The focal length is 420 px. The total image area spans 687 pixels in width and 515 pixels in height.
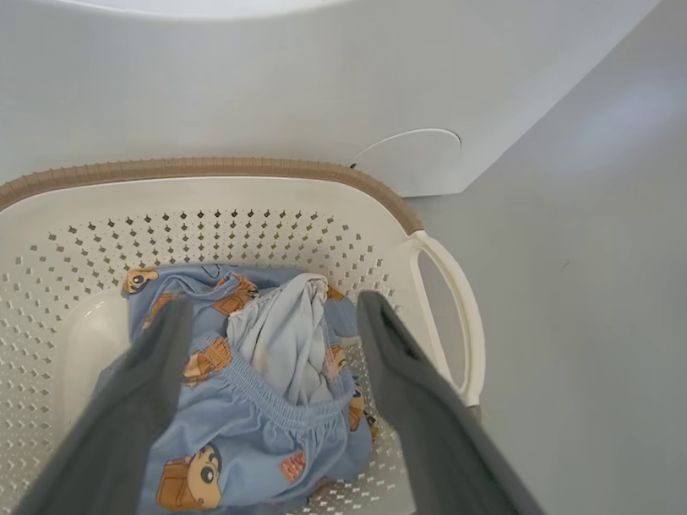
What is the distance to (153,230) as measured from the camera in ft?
0.912

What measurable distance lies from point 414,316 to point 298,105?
15.1cm

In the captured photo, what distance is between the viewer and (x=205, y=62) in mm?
200

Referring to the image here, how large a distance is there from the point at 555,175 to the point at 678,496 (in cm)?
35.0

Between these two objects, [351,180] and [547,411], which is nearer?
[351,180]

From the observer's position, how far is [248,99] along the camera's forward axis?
0.761 feet

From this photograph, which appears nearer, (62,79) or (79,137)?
(62,79)

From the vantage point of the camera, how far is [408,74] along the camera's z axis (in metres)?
0.251

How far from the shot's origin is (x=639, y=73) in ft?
2.404

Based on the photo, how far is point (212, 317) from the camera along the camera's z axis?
0.279 metres

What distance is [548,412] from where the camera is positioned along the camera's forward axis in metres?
0.412

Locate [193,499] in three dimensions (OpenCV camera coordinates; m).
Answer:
(-0.076, 0.123, 0.210)

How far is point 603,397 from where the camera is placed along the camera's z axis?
0.440 m

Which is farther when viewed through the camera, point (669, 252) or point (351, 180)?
point (669, 252)

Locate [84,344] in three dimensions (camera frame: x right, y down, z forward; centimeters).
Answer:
(-19.4, 6.6, 29.6)

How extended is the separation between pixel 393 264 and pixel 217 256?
138 mm

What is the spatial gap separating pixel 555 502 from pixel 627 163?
457mm

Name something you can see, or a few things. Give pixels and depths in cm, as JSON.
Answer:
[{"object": "washing machine", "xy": [169, 82], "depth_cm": 20.4}]
